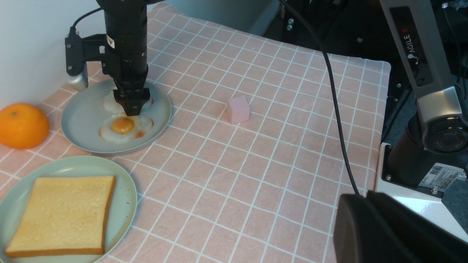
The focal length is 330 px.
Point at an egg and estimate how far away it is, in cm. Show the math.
Position in the image: (122, 129)
Edges: (102, 125), (147, 132)
Size in pixels = √((147 - 102)² + (132 - 125)²) = 46 px
Actual size ≈ 8.5 cm
Depth = focal length × actual size / size in pixels = 330 × 8.5 / 46 = 61.0 cm
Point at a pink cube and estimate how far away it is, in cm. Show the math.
Position in the image: (238, 110)
Edges: (234, 97), (241, 122)
Size in pixels = √((241 - 234)² + (122 - 97)²) = 26 px
Actual size ≈ 5.2 cm
Depth = focal length × actual size / size in pixels = 330 × 5.2 / 26 = 66.0 cm
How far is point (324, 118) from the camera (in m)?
0.680
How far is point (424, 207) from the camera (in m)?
0.509
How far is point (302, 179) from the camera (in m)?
0.569
